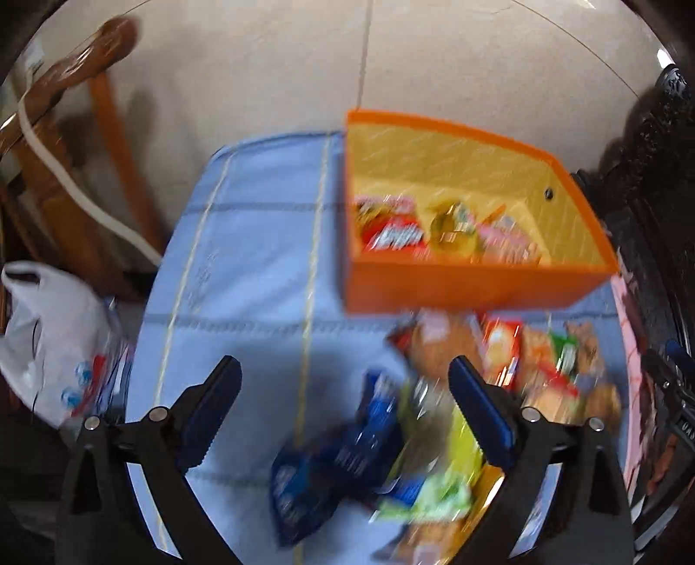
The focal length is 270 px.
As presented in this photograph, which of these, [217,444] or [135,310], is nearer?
[217,444]

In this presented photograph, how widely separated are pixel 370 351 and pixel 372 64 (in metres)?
0.361

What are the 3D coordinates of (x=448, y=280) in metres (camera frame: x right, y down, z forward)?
(0.080, -0.004, 0.198)

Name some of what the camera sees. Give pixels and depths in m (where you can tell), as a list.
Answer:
- blue packet (343,461): 0.163 m
- orange box (474,291): 0.219 m
- pink biscuit bag (508,244): 0.291 m
- wooden chair (57,144)
- white plastic bag (48,339)
- red snack bag (395,233): 0.286 m

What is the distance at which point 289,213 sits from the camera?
13.13 inches

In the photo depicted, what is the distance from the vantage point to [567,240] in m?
0.291

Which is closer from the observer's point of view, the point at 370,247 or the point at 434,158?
the point at 370,247

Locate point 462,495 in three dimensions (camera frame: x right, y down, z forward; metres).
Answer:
(0.103, 0.183, 0.163)

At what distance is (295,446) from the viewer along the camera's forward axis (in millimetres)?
213

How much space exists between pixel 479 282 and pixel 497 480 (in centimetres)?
17.5

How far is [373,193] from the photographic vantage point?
1.153 feet

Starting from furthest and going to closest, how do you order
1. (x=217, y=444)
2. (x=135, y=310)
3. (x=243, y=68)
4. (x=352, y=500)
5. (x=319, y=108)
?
(x=135, y=310) → (x=319, y=108) → (x=243, y=68) → (x=217, y=444) → (x=352, y=500)

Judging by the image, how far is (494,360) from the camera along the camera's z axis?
0.779 feet

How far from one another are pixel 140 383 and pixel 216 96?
0.404 m

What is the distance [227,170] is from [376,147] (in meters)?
0.234

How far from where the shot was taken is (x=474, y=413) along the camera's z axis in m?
0.081

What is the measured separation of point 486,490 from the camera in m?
0.155

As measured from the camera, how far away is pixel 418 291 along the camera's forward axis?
0.701ft
